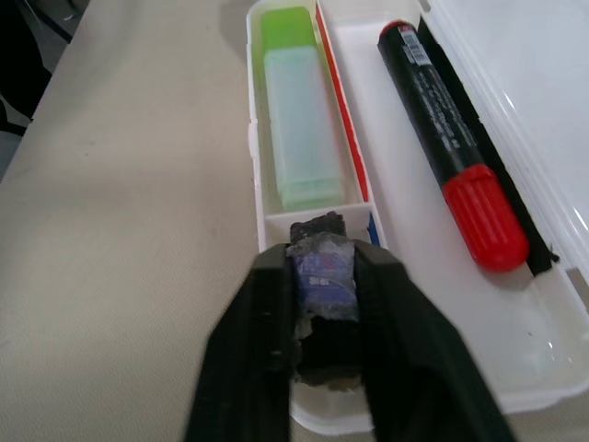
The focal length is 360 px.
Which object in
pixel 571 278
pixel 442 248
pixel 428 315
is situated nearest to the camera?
pixel 428 315

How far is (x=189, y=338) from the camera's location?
0.392 ft

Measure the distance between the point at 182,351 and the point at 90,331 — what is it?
0.035m

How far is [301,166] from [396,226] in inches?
1.61

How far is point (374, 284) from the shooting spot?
0.238ft

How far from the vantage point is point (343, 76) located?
0.173 m

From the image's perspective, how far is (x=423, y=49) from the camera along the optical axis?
0.150 metres

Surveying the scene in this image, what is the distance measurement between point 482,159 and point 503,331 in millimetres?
56

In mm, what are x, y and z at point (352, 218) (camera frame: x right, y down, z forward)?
(21, -1, 123)

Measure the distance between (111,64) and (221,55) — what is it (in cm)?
6.2

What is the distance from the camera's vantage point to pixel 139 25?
0.217m

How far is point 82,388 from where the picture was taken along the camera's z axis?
115 mm

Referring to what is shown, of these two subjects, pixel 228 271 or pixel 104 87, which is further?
pixel 104 87

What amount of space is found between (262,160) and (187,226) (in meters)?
0.040

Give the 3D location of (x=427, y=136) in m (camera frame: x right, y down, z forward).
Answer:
(0.052, -0.031, 0.136)

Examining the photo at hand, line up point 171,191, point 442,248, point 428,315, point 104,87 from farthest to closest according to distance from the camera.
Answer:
point 104,87, point 171,191, point 442,248, point 428,315

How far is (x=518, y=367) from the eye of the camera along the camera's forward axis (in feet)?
0.343

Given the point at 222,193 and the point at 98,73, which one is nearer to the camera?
the point at 222,193

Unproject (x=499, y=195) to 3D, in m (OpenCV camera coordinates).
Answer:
(0.067, -0.008, 0.115)

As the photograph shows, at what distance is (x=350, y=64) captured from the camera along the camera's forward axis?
6.94 inches

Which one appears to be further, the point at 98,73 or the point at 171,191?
the point at 98,73

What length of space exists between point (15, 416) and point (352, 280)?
115mm

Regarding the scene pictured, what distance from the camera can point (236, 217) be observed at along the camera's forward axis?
141 mm
